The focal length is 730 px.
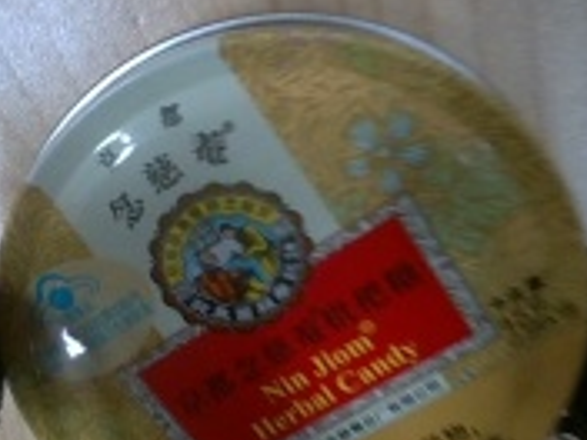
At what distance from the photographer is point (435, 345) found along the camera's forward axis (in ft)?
0.27

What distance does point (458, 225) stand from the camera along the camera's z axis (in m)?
0.08

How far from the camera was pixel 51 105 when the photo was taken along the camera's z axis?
0.329 ft

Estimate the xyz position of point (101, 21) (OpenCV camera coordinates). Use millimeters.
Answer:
(-26, -27, 97)

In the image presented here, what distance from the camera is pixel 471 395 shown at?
83 millimetres

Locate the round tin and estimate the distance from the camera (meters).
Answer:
(295,291), 0.078 meters

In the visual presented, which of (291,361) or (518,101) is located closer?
(291,361)

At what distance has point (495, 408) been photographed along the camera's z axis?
83mm

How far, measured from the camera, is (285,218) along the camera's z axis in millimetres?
76

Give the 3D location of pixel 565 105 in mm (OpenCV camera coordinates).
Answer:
(37, -16, 104)

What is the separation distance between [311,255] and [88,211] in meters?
0.02

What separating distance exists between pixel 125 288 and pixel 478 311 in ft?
0.13

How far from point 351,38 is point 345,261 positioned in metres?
0.02

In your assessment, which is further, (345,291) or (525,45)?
(525,45)

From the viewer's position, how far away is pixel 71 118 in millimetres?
76

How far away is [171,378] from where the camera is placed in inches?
3.15

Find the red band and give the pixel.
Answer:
(305, 351)

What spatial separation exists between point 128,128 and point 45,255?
0.67 inches
